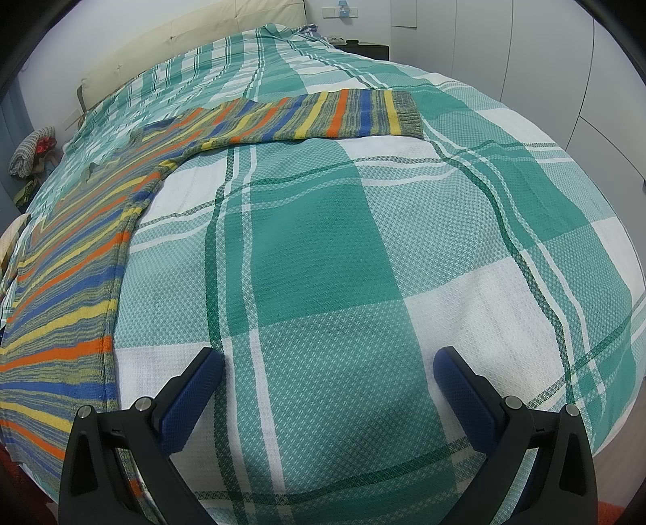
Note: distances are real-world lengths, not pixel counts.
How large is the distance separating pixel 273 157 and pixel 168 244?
0.333 feet

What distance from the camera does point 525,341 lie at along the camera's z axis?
81 millimetres

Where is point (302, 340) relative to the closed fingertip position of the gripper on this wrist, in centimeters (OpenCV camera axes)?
(-1.1, -1.1, -3.4)

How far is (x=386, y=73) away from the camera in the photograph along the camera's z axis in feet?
0.90

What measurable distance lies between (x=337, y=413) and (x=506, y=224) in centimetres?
13.1

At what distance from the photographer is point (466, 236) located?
0.12m

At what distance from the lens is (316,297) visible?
0.10 metres

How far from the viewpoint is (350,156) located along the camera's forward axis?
16.1 cm

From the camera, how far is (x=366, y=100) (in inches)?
8.32

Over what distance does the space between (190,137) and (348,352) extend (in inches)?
10.90

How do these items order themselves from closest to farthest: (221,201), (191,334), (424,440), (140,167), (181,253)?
(424,440) → (191,334) → (181,253) → (221,201) → (140,167)

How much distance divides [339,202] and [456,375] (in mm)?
104

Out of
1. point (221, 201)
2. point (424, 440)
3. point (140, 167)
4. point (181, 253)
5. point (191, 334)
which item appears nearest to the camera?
point (424, 440)

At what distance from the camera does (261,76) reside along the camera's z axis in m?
0.41

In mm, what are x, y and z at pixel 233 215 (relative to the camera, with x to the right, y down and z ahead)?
(-56, -36, 137)

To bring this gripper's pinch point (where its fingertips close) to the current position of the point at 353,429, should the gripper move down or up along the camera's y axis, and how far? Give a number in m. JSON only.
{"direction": "down", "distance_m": 0.018}

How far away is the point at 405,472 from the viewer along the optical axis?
6.7 centimetres

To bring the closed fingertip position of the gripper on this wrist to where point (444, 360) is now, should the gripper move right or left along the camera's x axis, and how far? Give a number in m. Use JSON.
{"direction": "right", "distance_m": 0.043}

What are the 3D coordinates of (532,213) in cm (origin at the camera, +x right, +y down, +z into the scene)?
(12.9, -4.0, 11.3)

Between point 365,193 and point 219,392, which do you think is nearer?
point 219,392

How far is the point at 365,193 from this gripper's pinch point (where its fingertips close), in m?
0.09

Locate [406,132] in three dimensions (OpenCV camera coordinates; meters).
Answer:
(0.067, -0.121, 0.177)

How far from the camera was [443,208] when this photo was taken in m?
0.13

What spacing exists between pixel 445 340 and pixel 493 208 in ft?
0.29

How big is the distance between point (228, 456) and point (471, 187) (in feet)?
0.62

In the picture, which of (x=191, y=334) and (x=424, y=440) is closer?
(x=424, y=440)

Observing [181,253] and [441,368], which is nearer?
[441,368]
